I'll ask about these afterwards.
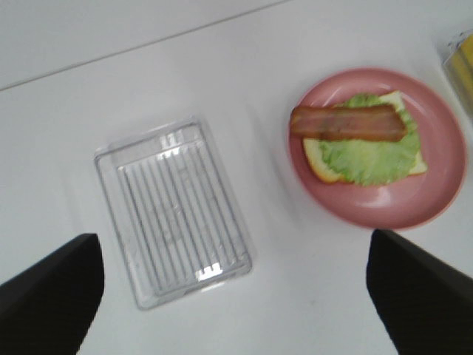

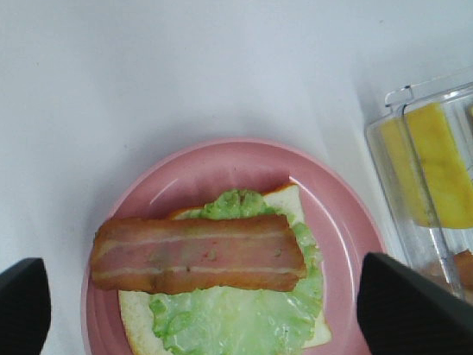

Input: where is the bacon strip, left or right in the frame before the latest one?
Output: right
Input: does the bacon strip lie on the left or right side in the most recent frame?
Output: left
